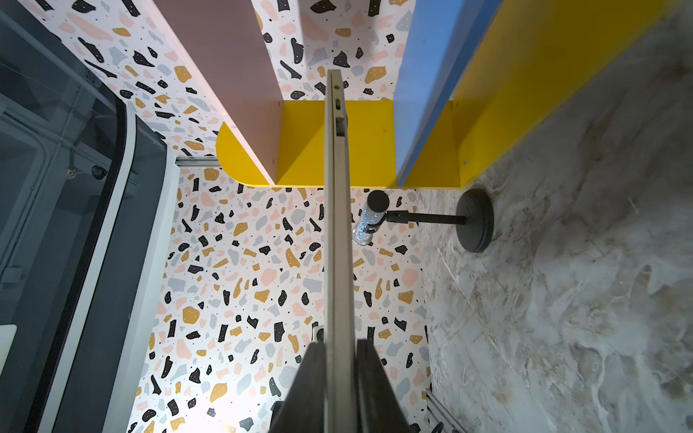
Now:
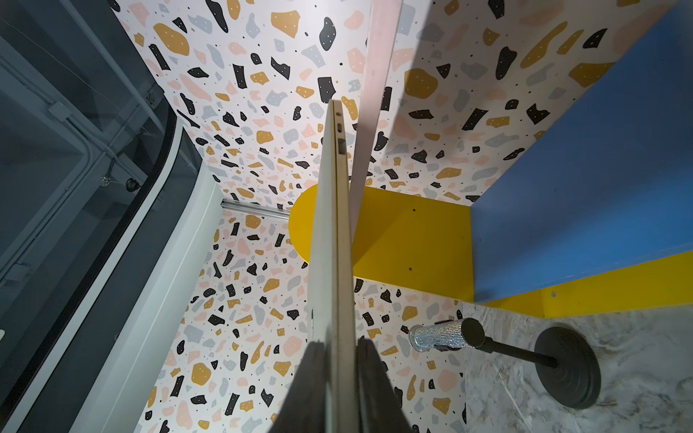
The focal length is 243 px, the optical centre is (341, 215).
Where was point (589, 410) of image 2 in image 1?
[488, 248]
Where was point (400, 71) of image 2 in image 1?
out of view
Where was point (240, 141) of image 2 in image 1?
[163, 84]
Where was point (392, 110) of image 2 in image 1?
[293, 8]
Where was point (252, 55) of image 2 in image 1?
out of view
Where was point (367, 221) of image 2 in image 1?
[292, 134]
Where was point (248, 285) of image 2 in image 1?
[219, 233]
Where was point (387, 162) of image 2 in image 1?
[312, 76]
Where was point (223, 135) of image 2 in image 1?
[144, 81]
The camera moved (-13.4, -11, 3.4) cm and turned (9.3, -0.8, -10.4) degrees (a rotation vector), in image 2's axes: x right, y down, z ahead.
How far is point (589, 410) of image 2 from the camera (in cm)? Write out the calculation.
Same point in image 1: (488, 248)
Lens distortion: small, but non-square pixels can throw off triangulation
Depth by eye ≈ 36.8 cm
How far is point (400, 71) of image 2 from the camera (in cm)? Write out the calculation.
Same point in image 1: out of view, so can't triangulate
Depth by eye ≈ 44.6 cm
